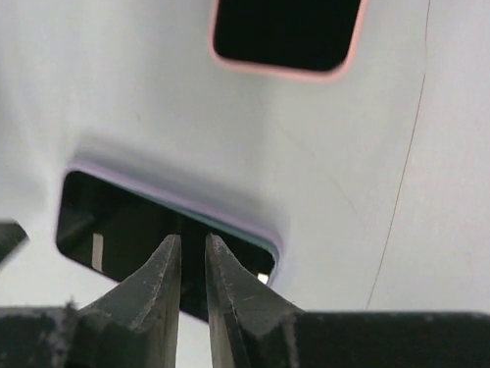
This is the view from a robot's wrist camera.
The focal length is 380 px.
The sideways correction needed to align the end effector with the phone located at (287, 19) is 5 centimeters to the right.
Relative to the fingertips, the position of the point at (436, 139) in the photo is higher.
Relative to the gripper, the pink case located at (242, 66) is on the right.
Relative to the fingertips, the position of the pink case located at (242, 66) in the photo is higher.
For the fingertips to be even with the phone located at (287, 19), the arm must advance 11 centimeters.
